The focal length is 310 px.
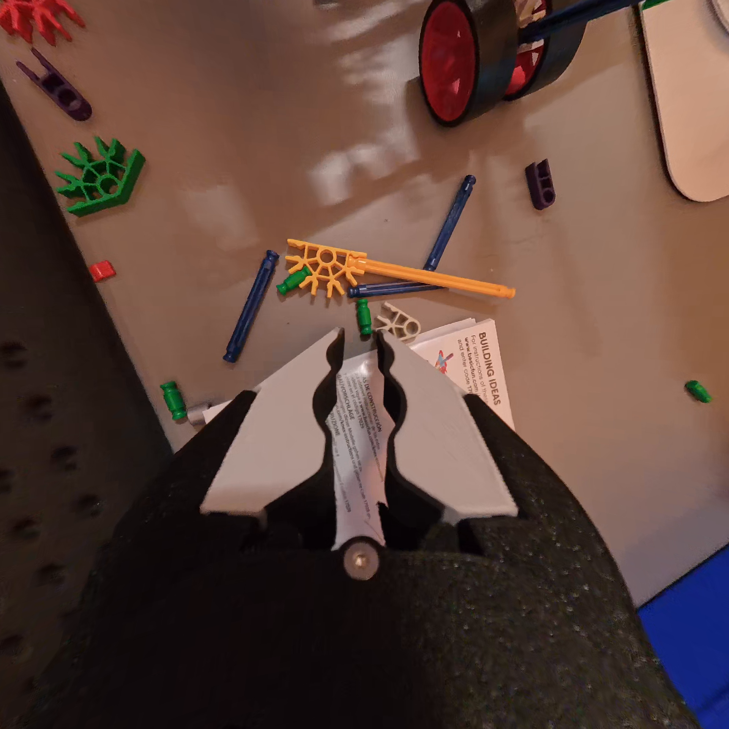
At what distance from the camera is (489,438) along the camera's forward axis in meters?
0.080

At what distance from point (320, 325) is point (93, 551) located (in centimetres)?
13.5

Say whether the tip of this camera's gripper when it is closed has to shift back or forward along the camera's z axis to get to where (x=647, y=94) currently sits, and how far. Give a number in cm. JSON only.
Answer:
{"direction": "forward", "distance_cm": 2.3}

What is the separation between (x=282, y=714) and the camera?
3.7 cm

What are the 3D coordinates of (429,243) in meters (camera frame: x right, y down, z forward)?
(0.034, -0.064, 0.161)

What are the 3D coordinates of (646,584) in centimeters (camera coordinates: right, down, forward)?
(19.3, 15.1, 21.0)

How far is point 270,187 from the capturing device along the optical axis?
14.4cm

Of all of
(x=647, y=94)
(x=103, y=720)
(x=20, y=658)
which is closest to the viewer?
(x=103, y=720)

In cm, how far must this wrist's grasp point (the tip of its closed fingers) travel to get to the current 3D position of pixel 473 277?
6.9

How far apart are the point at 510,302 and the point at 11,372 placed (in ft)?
0.742

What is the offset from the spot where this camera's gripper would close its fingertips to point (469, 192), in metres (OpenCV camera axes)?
(0.053, -0.073, 0.004)

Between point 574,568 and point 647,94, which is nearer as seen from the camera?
point 574,568

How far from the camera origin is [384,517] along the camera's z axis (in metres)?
0.153

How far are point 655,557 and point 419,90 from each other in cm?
32.3

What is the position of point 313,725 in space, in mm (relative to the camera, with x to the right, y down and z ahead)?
(-6, 43, 36)

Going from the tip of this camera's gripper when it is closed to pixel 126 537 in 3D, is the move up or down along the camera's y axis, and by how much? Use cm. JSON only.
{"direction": "down", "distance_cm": 4.7}

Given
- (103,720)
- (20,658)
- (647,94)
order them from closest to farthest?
(103,720), (20,658), (647,94)

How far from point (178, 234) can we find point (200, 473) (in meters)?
0.118

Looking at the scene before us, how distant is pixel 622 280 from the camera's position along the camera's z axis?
7.25 inches

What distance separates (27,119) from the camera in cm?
12.4

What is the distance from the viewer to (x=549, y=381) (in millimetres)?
181

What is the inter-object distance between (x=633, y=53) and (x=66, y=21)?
0.277m

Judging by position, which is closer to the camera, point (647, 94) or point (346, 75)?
point (346, 75)

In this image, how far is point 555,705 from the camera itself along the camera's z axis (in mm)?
38

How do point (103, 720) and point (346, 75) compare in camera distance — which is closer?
point (103, 720)

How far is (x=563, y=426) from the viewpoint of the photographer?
0.611ft

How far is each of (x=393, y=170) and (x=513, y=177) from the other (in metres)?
0.067
